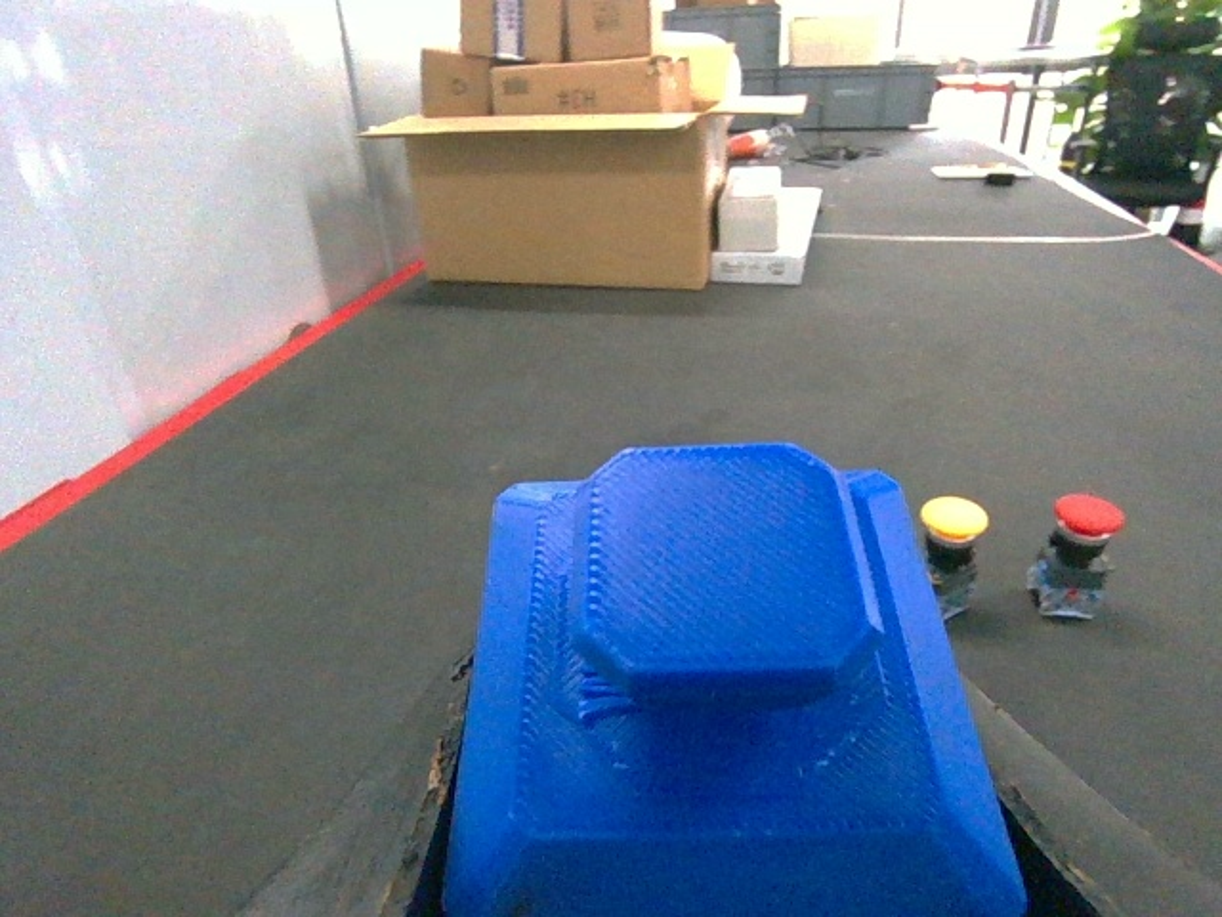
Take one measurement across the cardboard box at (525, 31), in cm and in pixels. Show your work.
Actual span ~ 14.3 cm
Endpoints: (461, 31), (562, 31)
Span in the image = 562 - 461 = 101 px
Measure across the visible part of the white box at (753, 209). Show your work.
Actual span ~ 8.8 cm
Endpoints: (718, 209), (778, 209)
Span in the image = 778 - 718 = 60 px
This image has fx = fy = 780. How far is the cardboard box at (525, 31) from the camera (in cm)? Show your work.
Distance from the camera = focal length * actual span / span in the image = 780 * 14.3 / 101 = 110.4 cm
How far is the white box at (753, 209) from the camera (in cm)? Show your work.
Distance from the camera = focal length * actual span / span in the image = 780 * 8.8 / 60 = 114.4 cm
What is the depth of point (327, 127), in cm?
112.5
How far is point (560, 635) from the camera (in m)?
0.074
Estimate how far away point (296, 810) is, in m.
0.418
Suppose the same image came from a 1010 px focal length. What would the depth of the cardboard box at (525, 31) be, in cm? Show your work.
Distance from the camera = focal length * actual span / span in the image = 1010 * 14.3 / 101 = 143.0 cm
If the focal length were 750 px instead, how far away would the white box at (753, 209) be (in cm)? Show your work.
Distance from the camera = focal length * actual span / span in the image = 750 * 8.8 / 60 = 110.0 cm
